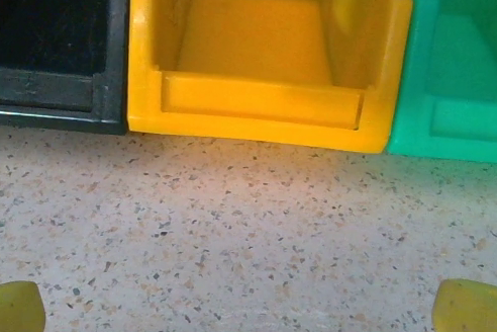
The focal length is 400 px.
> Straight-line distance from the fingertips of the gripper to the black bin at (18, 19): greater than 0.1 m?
Yes
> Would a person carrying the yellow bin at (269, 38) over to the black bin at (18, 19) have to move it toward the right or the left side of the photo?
Left
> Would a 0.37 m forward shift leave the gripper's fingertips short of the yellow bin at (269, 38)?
No
